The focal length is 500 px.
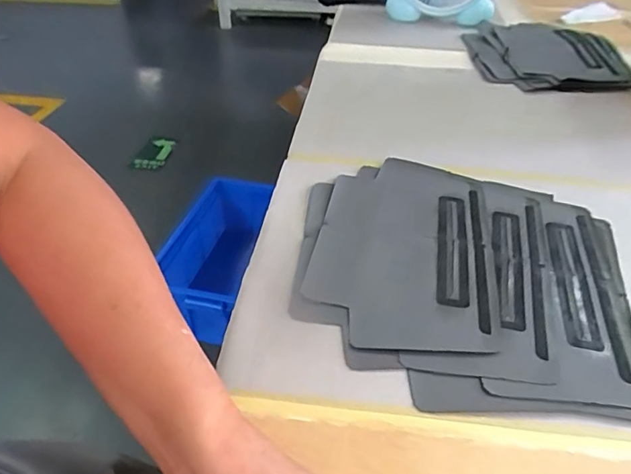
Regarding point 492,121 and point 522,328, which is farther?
point 492,121

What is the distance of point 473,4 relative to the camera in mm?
948

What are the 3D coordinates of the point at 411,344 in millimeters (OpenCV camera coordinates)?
(77, 86, 399)

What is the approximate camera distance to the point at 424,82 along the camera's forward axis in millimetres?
885

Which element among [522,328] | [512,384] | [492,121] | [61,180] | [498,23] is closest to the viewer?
[61,180]

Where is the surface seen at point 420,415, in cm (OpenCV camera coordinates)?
(7.4, 12.7, 35.3)

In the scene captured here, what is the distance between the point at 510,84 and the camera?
82.0cm

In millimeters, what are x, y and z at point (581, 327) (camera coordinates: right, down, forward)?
(224, 76, 420)

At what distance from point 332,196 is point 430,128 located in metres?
0.409

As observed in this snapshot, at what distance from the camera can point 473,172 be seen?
61.3 cm

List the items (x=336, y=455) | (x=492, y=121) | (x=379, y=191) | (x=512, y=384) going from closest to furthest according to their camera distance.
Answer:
(x=336, y=455) < (x=512, y=384) < (x=379, y=191) < (x=492, y=121)

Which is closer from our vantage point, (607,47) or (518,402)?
(518,402)

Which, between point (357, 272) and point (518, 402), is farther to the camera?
point (357, 272)

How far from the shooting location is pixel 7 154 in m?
0.289

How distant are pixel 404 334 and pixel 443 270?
0.308 ft

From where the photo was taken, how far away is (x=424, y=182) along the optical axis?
58.2cm

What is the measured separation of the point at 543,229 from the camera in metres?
0.526

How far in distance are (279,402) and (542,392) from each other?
0.194 m

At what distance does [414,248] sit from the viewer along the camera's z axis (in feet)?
1.627

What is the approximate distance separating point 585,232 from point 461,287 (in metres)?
0.175

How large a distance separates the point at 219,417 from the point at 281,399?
0.401 ft

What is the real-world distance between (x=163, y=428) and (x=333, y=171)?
41.7 centimetres

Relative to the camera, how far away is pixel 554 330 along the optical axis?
416 mm
